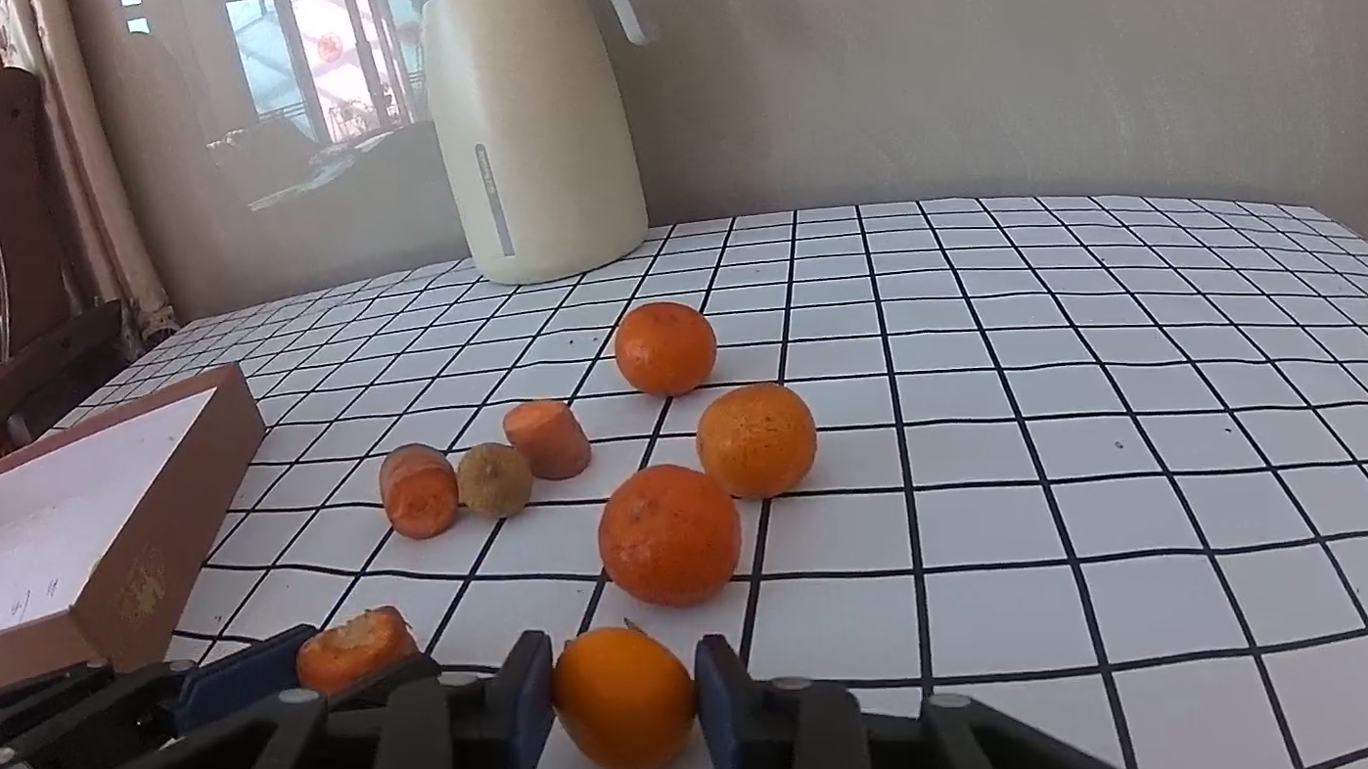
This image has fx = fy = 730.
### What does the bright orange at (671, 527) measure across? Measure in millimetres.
38mm.

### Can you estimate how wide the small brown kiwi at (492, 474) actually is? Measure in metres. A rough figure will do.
0.03m.

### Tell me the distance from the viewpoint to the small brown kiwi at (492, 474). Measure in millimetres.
251mm.

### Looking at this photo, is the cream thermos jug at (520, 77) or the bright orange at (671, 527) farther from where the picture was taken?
The cream thermos jug.

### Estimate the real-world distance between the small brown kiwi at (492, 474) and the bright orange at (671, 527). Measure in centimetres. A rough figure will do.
9cm.

